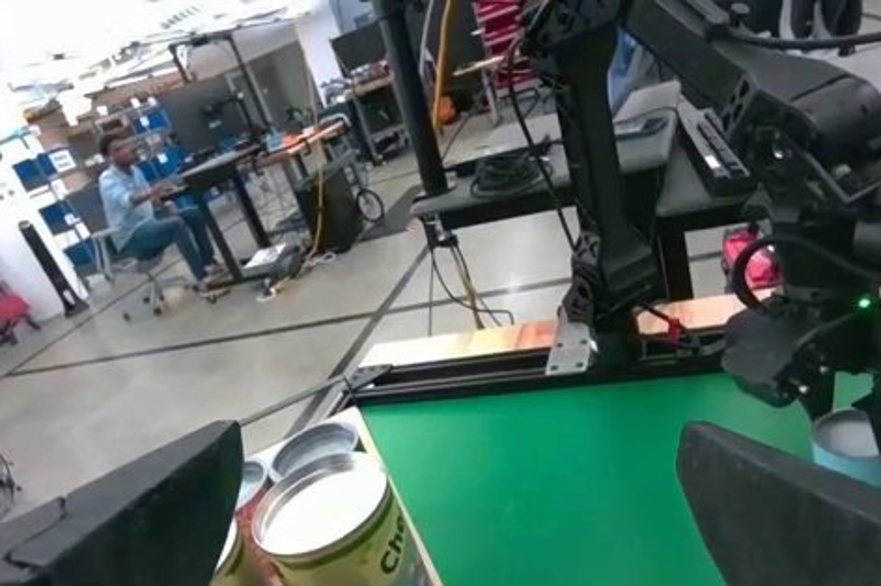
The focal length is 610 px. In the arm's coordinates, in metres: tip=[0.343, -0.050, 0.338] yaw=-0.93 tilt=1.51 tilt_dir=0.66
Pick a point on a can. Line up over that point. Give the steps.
Can: pixel (331, 523)
Where the gripper would land: below the picture
Offset right in the picture ≈ -0.076 m
Offset up in the picture ≈ 0.119 m
Picture right, in the arm's axes = (cos(yaw), sin(yaw)) = (cos(-0.93), sin(-0.93)) = (0.598, -0.802)
Picture up, in the arm's axes = (-sin(yaw), cos(yaw)) = (0.802, 0.598)
Move = offset right × picture right + offset up × picture up = -0.076 × (0.598, -0.802) + 0.119 × (0.802, 0.598) = (0.050, 0.132) m
New position = tip + move = (0.343, -0.050) + (0.050, 0.132) = (0.393, 0.082) m
Distance to move = √(0.050² + 0.132²) = 0.141 m
Lined up already (within 0.02 m)? 0.141 ≥ 0.02, so no
